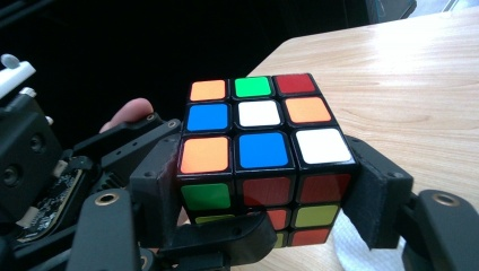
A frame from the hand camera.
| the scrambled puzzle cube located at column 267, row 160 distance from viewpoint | 7.7 cm. |
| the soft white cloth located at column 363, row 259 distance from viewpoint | 18.5 cm. |
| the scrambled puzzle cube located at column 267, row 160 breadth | 5.5 cm. |
